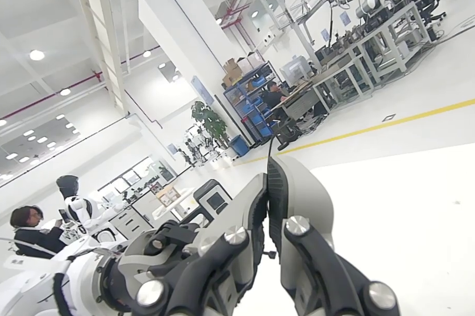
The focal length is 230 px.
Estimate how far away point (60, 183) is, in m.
2.43
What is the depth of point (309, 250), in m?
0.08
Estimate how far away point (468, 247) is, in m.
0.31
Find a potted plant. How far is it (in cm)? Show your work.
Pixel: (209, 119)
Endpoints: (194, 104), (227, 139)
Span in pixels = sqrt((227 - 194)^2 + (139 - 104)^2) = 48 px
Real span ≈ 119.3 cm
Distance = focal length * real span / span in pixels = 230 * 119.3 / 48 = 571.6 cm
